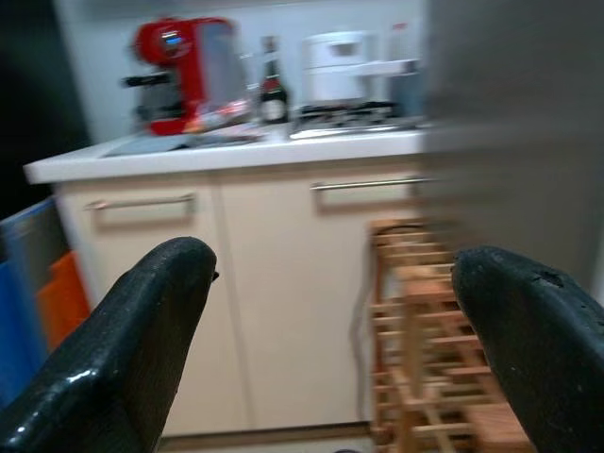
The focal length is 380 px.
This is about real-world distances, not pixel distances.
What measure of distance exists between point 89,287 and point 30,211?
185mm

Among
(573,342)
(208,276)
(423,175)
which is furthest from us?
(423,175)

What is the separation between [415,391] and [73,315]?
66.9 centimetres

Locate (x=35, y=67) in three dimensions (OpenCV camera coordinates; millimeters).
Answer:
(-624, -365, 899)

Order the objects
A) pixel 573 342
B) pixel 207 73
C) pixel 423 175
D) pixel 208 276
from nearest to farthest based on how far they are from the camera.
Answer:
pixel 573 342 → pixel 208 276 → pixel 423 175 → pixel 207 73

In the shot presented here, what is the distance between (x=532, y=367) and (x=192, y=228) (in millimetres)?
715

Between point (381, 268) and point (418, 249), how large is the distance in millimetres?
128

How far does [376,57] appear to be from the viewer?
105.7cm

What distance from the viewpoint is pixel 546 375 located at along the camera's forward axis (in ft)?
0.226

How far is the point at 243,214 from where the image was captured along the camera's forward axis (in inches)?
28.79

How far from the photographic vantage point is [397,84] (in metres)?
1.004

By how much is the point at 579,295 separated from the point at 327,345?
81.3 cm

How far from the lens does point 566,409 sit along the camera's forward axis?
0.213 feet

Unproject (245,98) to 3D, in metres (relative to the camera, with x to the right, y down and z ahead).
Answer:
(-0.149, -0.342, 1.054)

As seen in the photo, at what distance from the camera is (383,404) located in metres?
0.847

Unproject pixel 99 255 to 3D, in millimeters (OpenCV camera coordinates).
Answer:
(-399, 67, 758)

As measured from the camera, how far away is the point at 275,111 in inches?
42.08

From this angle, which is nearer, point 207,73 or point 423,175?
point 423,175

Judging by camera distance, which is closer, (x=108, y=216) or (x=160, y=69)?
(x=108, y=216)

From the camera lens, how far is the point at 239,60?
3.293ft

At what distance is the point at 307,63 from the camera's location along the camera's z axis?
0.965 metres

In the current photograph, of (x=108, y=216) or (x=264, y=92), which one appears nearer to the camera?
(x=108, y=216)

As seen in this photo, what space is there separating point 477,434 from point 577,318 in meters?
0.282
